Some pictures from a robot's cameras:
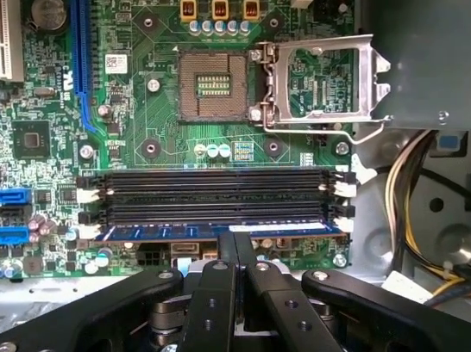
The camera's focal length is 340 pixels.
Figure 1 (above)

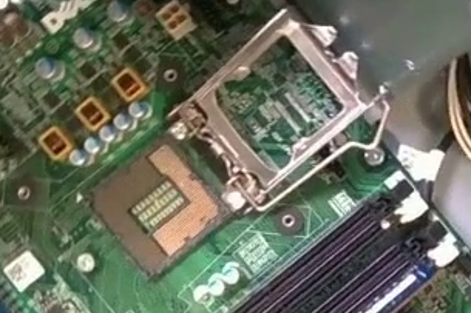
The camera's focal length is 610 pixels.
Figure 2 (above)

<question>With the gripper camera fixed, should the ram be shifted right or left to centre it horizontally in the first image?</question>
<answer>right</answer>
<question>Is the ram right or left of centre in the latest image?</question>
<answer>right</answer>
